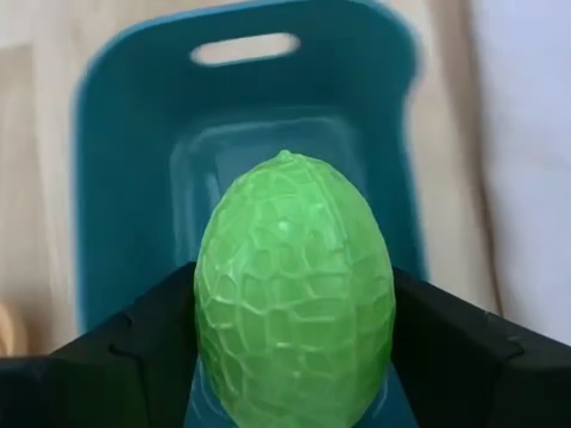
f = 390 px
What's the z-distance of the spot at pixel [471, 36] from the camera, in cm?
16.9 cm

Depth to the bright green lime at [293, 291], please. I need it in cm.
7.4 cm

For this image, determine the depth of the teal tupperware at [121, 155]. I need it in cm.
12.7 cm

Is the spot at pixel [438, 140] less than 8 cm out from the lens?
no

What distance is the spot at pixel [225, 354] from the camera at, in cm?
7.8 cm

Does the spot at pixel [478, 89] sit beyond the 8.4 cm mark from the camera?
yes

